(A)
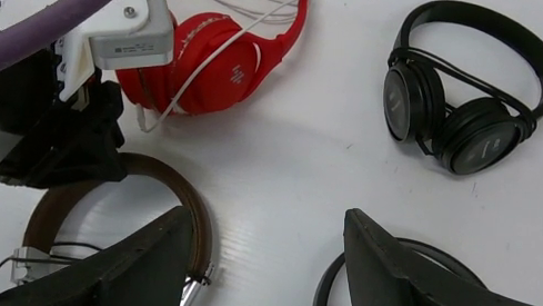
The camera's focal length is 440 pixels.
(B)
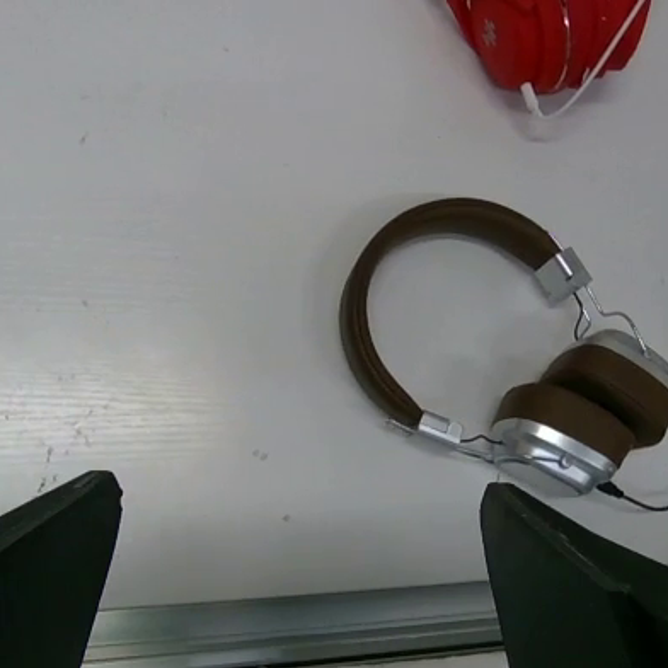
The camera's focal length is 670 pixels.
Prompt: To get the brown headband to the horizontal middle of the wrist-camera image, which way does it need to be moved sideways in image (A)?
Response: right

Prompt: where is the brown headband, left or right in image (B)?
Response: right

